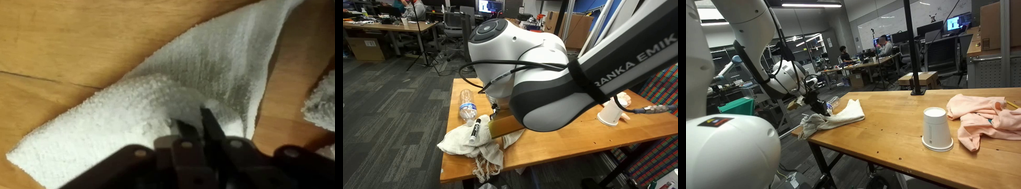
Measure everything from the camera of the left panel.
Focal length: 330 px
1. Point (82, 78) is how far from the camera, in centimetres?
Estimated at 24.5cm.
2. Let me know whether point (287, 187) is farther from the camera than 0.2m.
No.
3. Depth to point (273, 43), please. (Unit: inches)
Estimated at 7.1in.
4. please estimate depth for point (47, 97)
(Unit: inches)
Roughly 10.4in from the viewpoint.
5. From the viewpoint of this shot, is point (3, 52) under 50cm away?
Yes.
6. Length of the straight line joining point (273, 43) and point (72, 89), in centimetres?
It's about 15.1cm.
